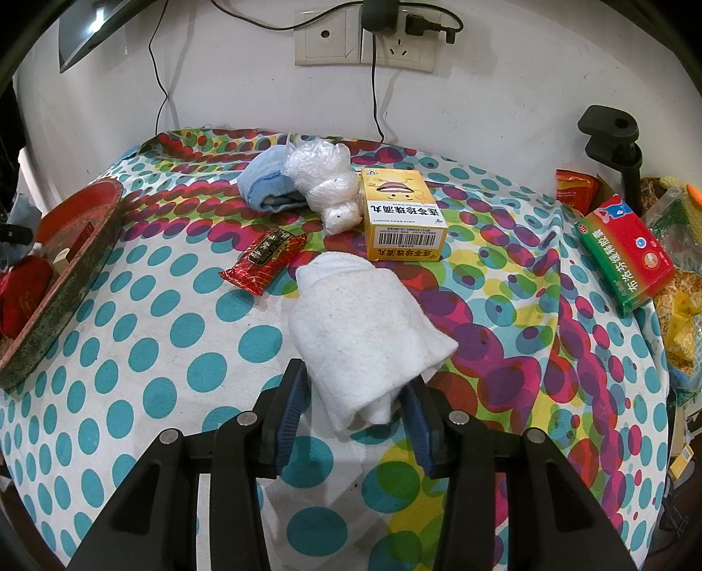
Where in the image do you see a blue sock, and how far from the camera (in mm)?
[267,185], 186 mm

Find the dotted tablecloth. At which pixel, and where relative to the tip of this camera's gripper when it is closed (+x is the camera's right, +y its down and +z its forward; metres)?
(175, 351), offset (-0.104, -0.005, 0.003)

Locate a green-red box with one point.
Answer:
[622, 250]

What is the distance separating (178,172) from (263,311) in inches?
11.73

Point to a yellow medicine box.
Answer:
(402,215)

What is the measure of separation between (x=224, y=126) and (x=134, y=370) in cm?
38.2

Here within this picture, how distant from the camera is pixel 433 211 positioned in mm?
170

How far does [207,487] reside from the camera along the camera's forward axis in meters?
0.089

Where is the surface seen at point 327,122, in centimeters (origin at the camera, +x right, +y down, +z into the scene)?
(-3.1, -23.3, 30.4)

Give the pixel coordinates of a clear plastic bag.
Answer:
[324, 185]

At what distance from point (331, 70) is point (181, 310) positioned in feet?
1.032

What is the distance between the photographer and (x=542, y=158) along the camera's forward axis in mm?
248

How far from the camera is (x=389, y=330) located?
0.314 feet

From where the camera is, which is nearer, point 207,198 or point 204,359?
point 204,359

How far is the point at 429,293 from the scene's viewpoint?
0.164 metres

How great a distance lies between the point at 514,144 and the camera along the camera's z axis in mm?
252

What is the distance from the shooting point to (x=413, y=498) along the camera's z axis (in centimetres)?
9.0

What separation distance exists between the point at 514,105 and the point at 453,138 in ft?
0.314

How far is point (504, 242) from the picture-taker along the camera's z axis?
20.0 centimetres

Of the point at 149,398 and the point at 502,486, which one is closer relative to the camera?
the point at 502,486

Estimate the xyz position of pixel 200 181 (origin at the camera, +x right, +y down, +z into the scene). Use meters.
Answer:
(-0.175, -0.137, 0.261)

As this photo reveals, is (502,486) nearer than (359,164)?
Yes

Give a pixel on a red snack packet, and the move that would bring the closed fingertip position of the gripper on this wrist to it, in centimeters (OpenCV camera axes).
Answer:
(263, 259), offset (-5.3, -5.9, 2.6)
